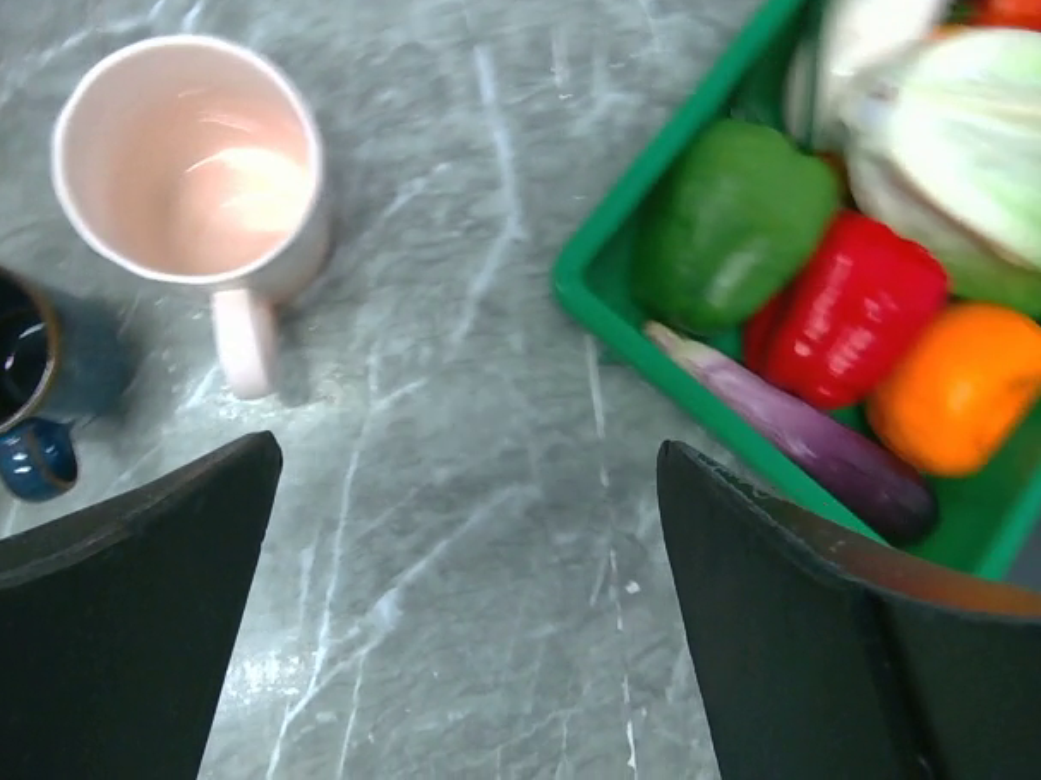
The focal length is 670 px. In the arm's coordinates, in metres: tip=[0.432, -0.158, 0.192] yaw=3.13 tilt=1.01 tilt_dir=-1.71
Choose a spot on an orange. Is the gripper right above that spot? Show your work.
Orange: at (957, 386)
Spot straight below the gripper: (412, 452)
Error right in the picture ≈ 0.237 m
Error up in the picture ≈ 0.031 m
Picture right, in the arm's axes = (cos(yaw), sin(yaw)) = (cos(3.13), sin(3.13)) = (-1.000, 0.012)
Picture up, in the arm's axes = (-sin(yaw), cos(yaw)) = (-0.012, -1.000)
Move = error right × picture right + error up × picture up = 0.237 × (-1.000, 0.012) + 0.031 × (-0.012, -1.000) = (-0.237, -0.028) m
Goal = tip + move = (0.432, -0.158) + (-0.237, -0.028) = (0.195, -0.186) m
Distance to move = √((-0.237)² + (-0.028)²) = 0.239 m
Lined up (within 0.02 m)? 0.239 ≥ 0.02, so no
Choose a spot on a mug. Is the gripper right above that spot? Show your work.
Mug: at (186, 155)
Spot straight below the gripper: (412, 452)
Error right in the picture ≈ -0.105 m
Error up in the picture ≈ 0.129 m
Picture right, in the arm's axes = (cos(yaw), sin(yaw)) = (cos(3.13), sin(3.13)) = (-1.000, 0.012)
Picture up, in the arm's axes = (-sin(yaw), cos(yaw)) = (-0.012, -1.000)
Move = error right × picture right + error up × picture up = -0.105 × (-1.000, 0.012) + 0.129 × (-0.012, -1.000) = (0.103, -0.130) m
Goal = tip + move = (0.432, -0.158) + (0.103, -0.130) = (0.535, -0.288) m
Distance to move = √(0.103² + (-0.130)²) = 0.166 m
Lined up (within 0.02 m)? 0.166 ≥ 0.02, so no
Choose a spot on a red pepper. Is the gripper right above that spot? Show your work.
Red pepper: at (854, 309)
Spot straight below the gripper: (412, 452)
Error right in the picture ≈ 0.187 m
Error up in the picture ≈ 0.064 m
Picture right, in the arm's axes = (cos(yaw), sin(yaw)) = (cos(3.13), sin(3.13)) = (-1.000, 0.012)
Picture up, in the arm's axes = (-sin(yaw), cos(yaw)) = (-0.012, -1.000)
Move = error right × picture right + error up × picture up = 0.187 × (-1.000, 0.012) + 0.064 × (-0.012, -1.000) = (-0.188, -0.062) m
Goal = tip + move = (0.432, -0.158) + (-0.188, -0.062) = (0.244, -0.220) m
Distance to move = √((-0.188)² + (-0.062)²) = 0.198 m
Lined up (within 0.02 m)? 0.198 ≥ 0.02, so no
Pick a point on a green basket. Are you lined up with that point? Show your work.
Green basket: at (580, 283)
Spot straight below the gripper: (412, 452)
Error right in the picture ≈ 0.062 m
Error up in the picture ≈ 0.070 m
Picture right, in the arm's axes = (cos(yaw), sin(yaw)) = (cos(3.13), sin(3.13)) = (-1.000, 0.012)
Picture up, in the arm's axes = (-sin(yaw), cos(yaw)) = (-0.012, -1.000)
Move = error right × picture right + error up × picture up = 0.062 × (-1.000, 0.012) + 0.070 × (-0.012, -1.000) = (-0.063, -0.069) m
Goal = tip + move = (0.432, -0.158) + (-0.063, -0.069) = (0.369, -0.227) m
Distance to move = √((-0.063)² + (-0.069)²) = 0.093 m
Lined up (within 0.02 m)? 0.093 ≥ 0.02, so no
